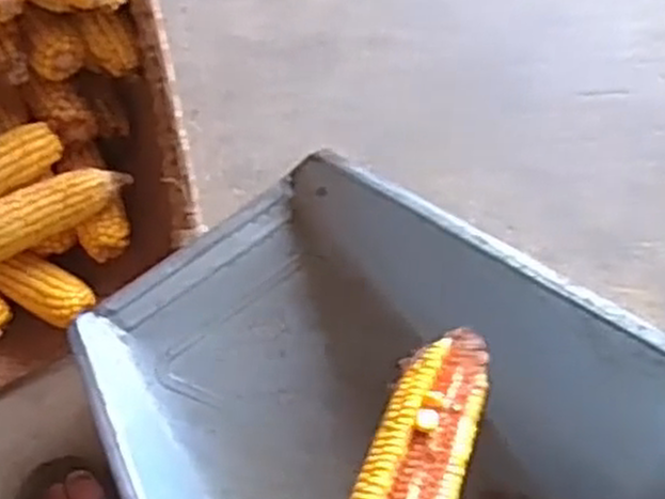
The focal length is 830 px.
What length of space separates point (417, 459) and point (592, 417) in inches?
13.77

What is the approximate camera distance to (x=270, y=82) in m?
0.92

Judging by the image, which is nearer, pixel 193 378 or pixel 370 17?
pixel 193 378

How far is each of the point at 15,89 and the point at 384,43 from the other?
1.337 feet

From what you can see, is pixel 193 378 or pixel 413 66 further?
pixel 413 66

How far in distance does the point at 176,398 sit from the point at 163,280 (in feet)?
0.35

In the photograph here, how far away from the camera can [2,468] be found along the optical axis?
0.74 m

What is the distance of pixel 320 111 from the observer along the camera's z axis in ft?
3.02

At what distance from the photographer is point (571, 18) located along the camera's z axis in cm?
99.1

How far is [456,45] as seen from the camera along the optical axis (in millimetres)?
950

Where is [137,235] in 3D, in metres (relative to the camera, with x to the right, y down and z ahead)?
(-0.189, -0.013, 0.783)

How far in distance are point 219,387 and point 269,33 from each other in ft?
1.38

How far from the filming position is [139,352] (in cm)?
72.5

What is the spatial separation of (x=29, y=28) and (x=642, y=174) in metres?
0.63

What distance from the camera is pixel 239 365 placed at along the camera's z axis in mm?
743

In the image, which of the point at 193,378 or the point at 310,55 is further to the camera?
the point at 310,55

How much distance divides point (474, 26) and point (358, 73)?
5.37 inches

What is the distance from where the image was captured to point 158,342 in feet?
2.39

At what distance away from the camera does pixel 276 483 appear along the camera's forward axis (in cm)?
75.3

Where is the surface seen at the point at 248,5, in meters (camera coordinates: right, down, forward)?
(-0.099, -0.269, 0.951)

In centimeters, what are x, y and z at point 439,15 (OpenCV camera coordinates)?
(10.9, -25.1, 96.4)
